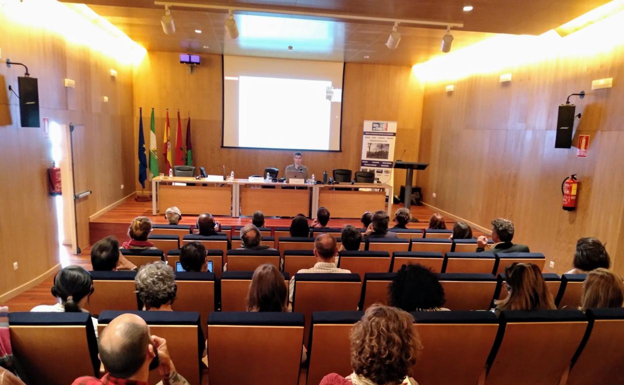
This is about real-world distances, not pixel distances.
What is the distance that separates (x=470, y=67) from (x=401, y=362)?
25.9 ft

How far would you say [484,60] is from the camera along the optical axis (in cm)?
741

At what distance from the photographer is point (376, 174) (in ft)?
34.2

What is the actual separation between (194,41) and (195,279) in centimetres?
697

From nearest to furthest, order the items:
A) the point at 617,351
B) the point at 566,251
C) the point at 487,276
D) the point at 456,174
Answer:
the point at 617,351 < the point at 487,276 < the point at 566,251 < the point at 456,174

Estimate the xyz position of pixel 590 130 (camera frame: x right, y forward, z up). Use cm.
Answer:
(368, 496, 82)

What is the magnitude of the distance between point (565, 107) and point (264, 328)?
5238 mm

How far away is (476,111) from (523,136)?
159 centimetres

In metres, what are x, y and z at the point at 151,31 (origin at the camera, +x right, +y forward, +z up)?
(-3.16, 7.39, 3.16)

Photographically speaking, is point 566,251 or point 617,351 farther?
point 566,251

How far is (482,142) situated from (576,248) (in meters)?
4.57

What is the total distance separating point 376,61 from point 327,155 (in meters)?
2.74

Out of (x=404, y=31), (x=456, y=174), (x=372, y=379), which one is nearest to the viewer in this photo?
(x=372, y=379)

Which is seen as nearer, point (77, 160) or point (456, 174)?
point (77, 160)

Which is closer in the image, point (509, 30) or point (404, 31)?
point (509, 30)

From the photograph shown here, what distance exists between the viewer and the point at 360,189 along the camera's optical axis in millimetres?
8297

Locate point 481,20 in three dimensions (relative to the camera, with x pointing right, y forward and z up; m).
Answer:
(2.31, 5.12, 2.35)

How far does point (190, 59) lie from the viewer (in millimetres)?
9320

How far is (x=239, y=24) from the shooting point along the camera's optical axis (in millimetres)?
6668

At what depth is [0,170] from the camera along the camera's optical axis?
422 centimetres

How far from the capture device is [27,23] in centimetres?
467

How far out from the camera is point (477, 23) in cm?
530

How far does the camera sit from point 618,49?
4.56 m
